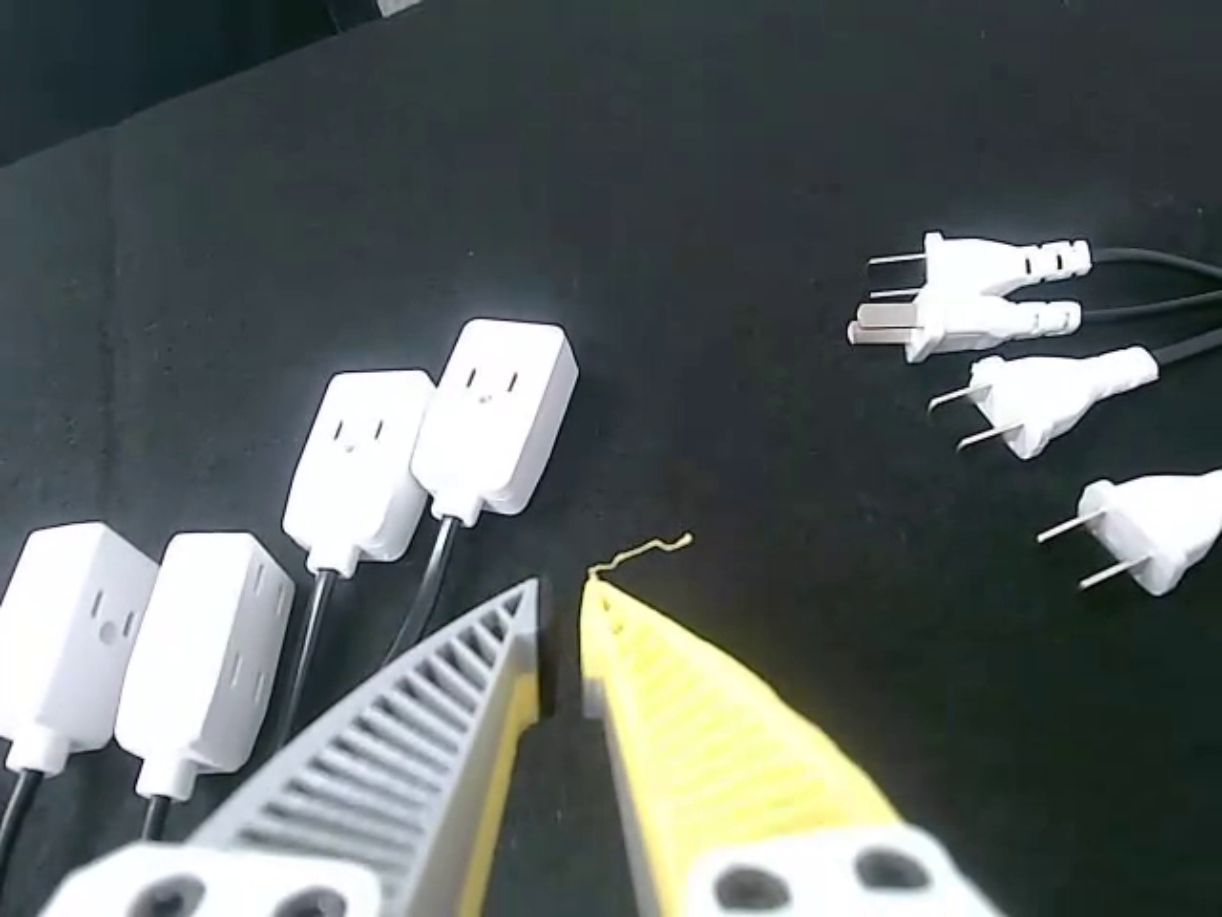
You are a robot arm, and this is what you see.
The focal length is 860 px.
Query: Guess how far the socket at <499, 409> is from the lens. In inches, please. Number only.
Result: 9.2
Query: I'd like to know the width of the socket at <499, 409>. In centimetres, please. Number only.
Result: 3.5
